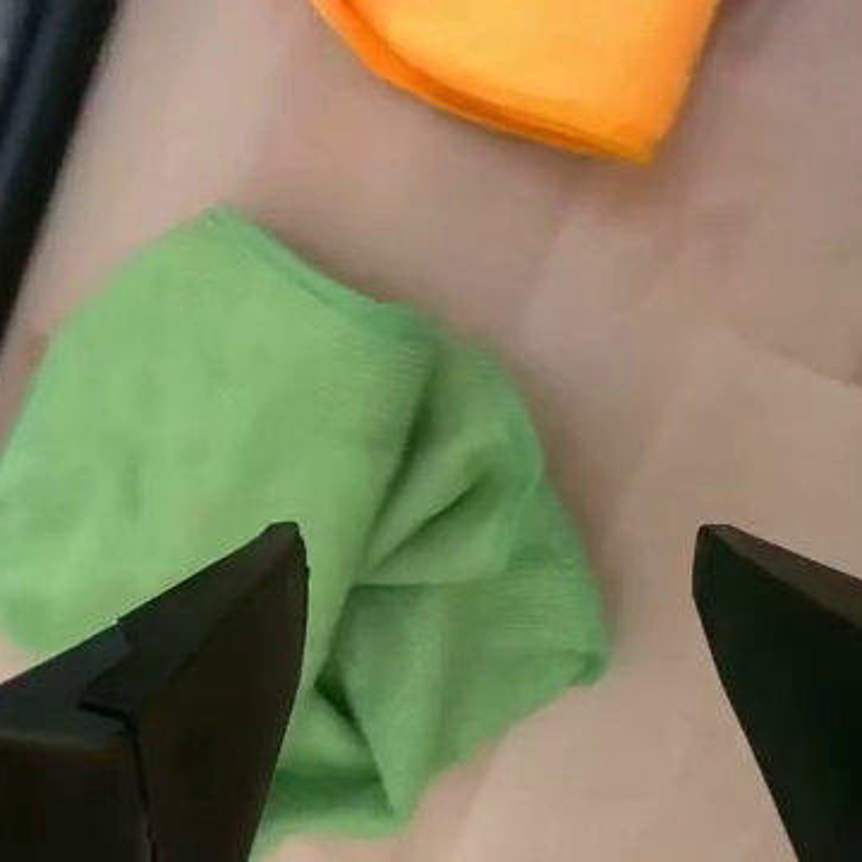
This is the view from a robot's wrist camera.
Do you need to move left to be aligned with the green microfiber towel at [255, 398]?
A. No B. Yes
B.
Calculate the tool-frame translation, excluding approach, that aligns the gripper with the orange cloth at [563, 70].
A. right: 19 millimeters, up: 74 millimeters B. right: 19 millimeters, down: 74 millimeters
A.
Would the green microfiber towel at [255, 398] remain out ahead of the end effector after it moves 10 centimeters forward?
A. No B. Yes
A.
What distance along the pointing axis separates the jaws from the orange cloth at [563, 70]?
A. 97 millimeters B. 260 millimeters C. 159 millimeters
A.
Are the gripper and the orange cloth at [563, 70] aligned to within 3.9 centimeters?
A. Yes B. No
B.
